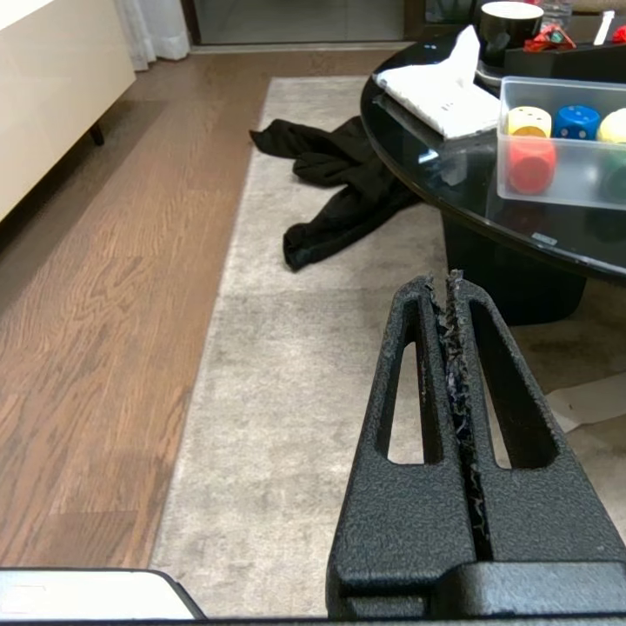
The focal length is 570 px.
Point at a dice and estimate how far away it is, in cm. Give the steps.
Location: (576, 121)
Endpoints: (554, 121), (599, 123)
Apparent size = √((599 - 554)² + (123 - 121)²) = 45 px
Actual size ≈ 5.0 cm
Depth = focal length · actual size / apparent size = 570 · 5.0 / 45 = 63.3 cm
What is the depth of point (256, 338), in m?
1.04
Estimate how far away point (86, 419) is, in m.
0.91
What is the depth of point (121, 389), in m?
0.96
